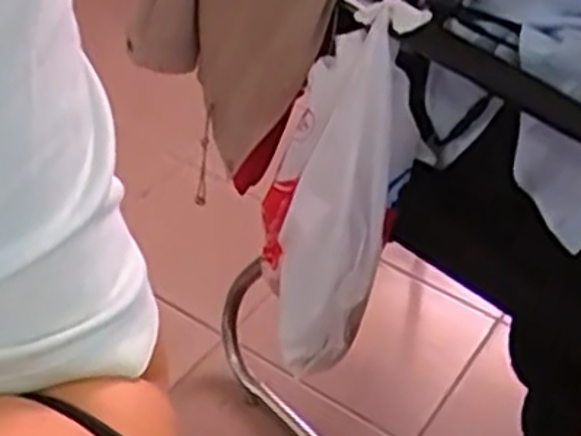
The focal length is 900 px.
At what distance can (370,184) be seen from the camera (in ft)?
3.116

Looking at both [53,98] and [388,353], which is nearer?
[53,98]

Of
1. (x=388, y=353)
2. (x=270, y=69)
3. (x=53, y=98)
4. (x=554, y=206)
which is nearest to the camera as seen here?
(x=53, y=98)

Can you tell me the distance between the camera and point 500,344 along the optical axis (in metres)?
1.592

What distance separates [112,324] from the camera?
27.1cm

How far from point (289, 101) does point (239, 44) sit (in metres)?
0.087

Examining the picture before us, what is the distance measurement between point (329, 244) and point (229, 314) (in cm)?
43.0

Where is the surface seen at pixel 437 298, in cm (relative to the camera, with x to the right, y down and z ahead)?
(27.1, 14.8, 168.6)

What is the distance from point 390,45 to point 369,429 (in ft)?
2.134

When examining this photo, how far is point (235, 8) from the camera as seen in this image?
995mm

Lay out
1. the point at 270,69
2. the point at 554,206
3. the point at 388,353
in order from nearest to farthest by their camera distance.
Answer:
the point at 554,206 → the point at 270,69 → the point at 388,353

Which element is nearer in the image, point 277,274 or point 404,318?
point 277,274

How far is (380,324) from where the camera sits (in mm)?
1750

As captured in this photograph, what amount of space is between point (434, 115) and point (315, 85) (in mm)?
144

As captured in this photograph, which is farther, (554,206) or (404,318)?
(404,318)

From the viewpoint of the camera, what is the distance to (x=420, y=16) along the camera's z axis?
35.66 inches

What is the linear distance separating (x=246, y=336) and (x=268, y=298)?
0.277ft

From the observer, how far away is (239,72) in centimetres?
103.6

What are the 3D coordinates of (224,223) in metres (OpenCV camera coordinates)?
(-0.095, 0.008, 1.290)

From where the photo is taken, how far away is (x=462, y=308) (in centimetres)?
166.9

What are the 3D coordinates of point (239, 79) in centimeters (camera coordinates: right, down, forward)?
(-6.0, -16.1, 104.1)

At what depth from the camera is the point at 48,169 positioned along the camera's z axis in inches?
9.17

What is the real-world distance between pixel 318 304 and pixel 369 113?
8.26 inches
